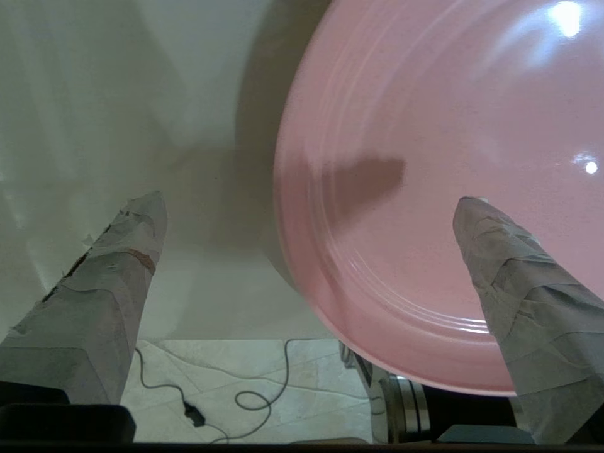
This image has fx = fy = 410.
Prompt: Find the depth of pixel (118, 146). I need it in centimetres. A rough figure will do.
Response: 15 cm

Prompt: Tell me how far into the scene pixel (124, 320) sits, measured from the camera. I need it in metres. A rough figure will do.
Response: 0.09 m

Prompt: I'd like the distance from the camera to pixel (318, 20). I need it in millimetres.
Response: 131 mm

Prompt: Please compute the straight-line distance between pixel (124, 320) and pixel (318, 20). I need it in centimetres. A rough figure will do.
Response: 11 cm

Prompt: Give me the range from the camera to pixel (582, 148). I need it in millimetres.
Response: 157 mm

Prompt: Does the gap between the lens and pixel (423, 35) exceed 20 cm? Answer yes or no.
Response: No

